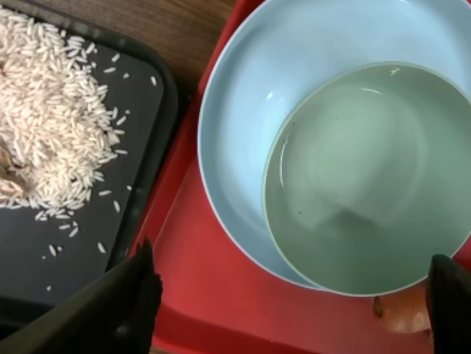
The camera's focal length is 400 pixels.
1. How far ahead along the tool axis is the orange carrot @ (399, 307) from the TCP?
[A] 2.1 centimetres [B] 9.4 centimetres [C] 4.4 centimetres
[B] 9.4 centimetres
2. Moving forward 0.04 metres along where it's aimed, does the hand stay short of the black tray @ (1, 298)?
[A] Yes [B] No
[A] Yes
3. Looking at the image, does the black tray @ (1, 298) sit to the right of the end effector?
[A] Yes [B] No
[B] No
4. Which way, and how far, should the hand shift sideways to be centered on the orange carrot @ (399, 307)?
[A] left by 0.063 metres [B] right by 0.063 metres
[B] right by 0.063 metres
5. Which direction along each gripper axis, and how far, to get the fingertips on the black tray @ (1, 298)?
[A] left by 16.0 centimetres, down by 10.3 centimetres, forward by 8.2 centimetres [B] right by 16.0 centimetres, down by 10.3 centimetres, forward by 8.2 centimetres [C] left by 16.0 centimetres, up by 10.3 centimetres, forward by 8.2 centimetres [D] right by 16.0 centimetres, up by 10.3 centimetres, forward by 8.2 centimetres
[A] left by 16.0 centimetres, down by 10.3 centimetres, forward by 8.2 centimetres
